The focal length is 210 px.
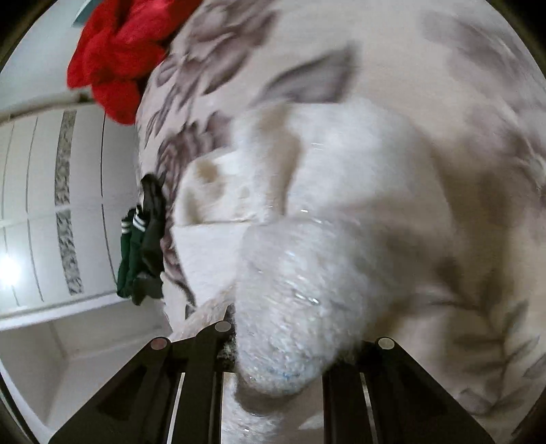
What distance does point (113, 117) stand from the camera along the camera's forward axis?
0.888 metres

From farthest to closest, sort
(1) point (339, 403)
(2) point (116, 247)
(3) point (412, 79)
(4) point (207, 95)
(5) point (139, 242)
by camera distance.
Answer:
(2) point (116, 247) → (5) point (139, 242) → (4) point (207, 95) → (3) point (412, 79) → (1) point (339, 403)

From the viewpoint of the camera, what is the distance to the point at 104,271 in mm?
1315

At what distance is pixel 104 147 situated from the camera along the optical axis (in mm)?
1278

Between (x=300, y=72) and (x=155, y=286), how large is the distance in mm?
815

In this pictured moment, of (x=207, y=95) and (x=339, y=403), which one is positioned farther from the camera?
(x=207, y=95)

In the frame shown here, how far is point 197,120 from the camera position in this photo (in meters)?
0.413

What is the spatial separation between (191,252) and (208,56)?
0.465 m

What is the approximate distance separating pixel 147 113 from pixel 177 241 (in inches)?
29.49

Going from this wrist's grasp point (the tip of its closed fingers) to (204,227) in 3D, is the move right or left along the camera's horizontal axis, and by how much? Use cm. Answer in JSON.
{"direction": "left", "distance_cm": 11.9}

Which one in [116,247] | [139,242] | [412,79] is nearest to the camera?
[412,79]

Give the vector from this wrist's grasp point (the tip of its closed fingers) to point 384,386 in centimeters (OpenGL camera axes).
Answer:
(3.4, -1.2, 8.5)

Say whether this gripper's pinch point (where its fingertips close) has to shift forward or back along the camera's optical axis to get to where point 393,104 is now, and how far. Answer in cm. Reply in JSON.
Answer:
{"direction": "forward", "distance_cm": 2.9}

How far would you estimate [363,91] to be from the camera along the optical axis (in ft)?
0.577

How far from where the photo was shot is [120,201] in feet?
4.667

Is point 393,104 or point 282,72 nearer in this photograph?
point 393,104

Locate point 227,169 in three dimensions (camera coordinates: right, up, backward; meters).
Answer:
(-0.070, 0.099, -0.320)

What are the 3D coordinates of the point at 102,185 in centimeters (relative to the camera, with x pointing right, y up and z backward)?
(-141.9, 39.1, -130.0)

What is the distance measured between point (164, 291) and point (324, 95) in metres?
0.804

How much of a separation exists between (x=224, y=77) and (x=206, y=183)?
0.750 feet

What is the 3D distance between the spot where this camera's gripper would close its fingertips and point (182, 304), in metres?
0.596

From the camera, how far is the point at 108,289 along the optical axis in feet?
4.390

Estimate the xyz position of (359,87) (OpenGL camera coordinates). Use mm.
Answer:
(99, 162, -177)

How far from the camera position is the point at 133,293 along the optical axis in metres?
0.699

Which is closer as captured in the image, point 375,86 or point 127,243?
point 375,86

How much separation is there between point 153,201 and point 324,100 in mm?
594

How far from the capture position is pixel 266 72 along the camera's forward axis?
0.258 metres
